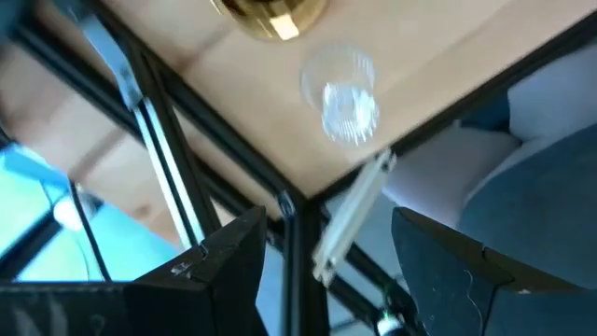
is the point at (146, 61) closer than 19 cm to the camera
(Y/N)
N

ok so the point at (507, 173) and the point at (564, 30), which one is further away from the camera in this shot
point at (507, 173)

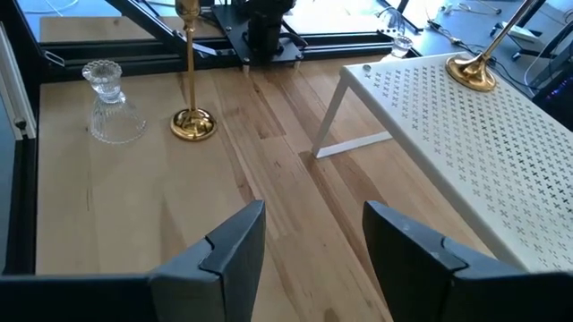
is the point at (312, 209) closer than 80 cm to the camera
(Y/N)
Y

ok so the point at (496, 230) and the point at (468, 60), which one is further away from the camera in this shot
point at (468, 60)

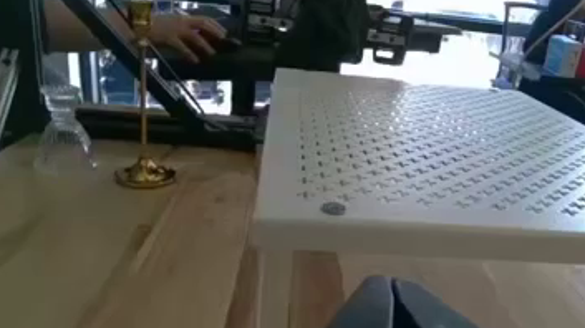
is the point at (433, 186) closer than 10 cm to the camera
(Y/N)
N

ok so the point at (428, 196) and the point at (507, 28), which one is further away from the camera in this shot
point at (507, 28)

